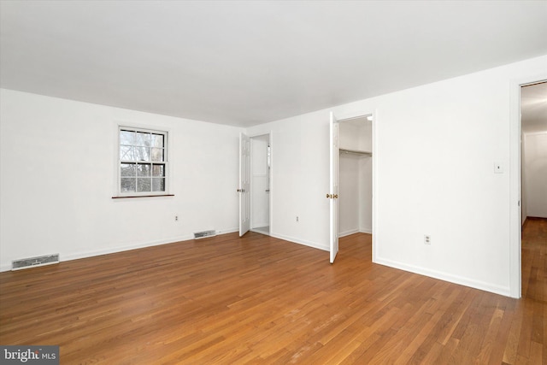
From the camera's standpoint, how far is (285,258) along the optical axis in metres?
4.03

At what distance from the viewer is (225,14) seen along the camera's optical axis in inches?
74.2

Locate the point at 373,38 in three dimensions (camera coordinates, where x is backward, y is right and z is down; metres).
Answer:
(-2.21, 0.86, -1.24)

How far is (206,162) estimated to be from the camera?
554cm

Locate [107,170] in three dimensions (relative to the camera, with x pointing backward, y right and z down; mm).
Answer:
(-4316, -2806, -202)

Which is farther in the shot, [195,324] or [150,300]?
[150,300]

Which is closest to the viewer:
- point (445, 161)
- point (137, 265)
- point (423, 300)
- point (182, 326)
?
point (182, 326)

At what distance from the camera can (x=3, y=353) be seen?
1841 millimetres

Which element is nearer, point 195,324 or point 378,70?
point 195,324

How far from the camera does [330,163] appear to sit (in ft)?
13.3

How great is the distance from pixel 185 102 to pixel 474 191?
413cm

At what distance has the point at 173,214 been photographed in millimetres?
5074

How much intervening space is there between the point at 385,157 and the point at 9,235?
537cm

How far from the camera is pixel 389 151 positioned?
11.9 ft

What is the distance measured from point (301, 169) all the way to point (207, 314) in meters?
3.19

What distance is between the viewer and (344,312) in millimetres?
2379

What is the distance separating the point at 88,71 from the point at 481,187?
462cm

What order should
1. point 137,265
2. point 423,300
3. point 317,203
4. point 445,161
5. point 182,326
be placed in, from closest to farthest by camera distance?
point 182,326, point 423,300, point 445,161, point 137,265, point 317,203

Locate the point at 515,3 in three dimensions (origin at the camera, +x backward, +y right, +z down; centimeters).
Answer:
(-177, 168, -124)

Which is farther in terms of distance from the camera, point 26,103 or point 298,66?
point 26,103

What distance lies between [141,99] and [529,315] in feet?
17.3

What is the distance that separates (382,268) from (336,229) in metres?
0.84

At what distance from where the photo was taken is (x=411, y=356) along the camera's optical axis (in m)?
1.80
